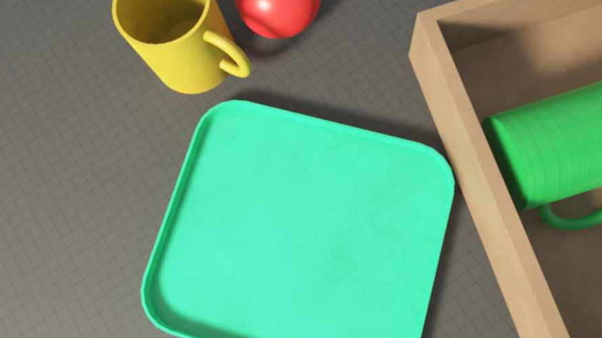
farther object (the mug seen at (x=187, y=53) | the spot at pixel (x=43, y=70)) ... The spot at pixel (x=43, y=70).
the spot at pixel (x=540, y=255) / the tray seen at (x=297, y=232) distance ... 20.4 cm.
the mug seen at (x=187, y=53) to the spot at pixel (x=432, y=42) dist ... 19.9 cm.
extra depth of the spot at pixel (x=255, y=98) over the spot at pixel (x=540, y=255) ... 6.5 cm.
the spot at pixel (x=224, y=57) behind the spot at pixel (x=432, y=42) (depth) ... 6.9 cm.
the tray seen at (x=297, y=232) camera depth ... 45.1 cm.
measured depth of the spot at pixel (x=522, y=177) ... 37.4 cm.
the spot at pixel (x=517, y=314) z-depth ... 40.2 cm.
